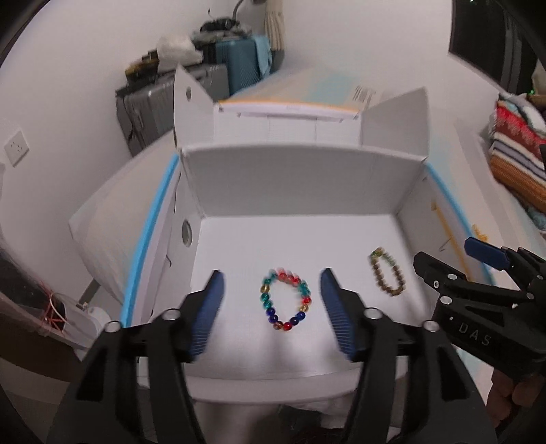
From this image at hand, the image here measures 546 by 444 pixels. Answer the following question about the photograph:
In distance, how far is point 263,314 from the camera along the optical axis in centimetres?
22.4

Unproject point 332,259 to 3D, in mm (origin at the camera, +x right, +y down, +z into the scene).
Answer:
(80, 46, 268)

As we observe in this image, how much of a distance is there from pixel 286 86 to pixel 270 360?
38.00 inches

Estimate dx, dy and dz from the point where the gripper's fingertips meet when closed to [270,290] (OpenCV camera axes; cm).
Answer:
(-0.2, 4.4, 11.2)

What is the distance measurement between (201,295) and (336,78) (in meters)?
1.21

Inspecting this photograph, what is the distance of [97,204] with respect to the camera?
1.100 ft

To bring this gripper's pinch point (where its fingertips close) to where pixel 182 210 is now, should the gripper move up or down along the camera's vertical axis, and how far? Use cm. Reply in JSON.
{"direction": "up", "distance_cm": 5.1}

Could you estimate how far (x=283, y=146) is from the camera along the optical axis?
8.77 inches

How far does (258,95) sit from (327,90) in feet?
1.12

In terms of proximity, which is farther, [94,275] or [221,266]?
[94,275]

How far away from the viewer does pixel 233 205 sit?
28.9cm

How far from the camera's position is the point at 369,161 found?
0.783 ft

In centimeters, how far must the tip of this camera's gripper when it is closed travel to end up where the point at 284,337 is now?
11.9

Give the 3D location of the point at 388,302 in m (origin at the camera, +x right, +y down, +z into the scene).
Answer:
(0.151, 0.100, 0.227)

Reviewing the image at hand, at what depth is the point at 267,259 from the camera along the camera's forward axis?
0.879 feet

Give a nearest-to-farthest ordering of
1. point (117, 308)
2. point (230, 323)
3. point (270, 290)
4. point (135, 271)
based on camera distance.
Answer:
point (135, 271) < point (230, 323) < point (270, 290) < point (117, 308)

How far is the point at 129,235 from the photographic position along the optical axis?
28.6 centimetres

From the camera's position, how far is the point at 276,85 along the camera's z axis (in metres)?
0.78

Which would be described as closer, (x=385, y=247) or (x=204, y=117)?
(x=385, y=247)

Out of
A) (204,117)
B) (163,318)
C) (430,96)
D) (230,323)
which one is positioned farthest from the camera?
(430,96)

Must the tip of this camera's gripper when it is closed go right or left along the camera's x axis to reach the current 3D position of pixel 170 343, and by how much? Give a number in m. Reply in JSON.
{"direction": "left", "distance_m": 0.036}

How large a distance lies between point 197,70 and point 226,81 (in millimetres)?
157

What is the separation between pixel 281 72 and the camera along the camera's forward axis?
0.94 m

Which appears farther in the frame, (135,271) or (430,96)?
(430,96)

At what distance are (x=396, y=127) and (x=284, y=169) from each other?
0.779 feet

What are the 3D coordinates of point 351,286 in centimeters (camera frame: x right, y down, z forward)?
(10.1, 7.8, 24.4)

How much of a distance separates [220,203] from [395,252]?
0.875ft
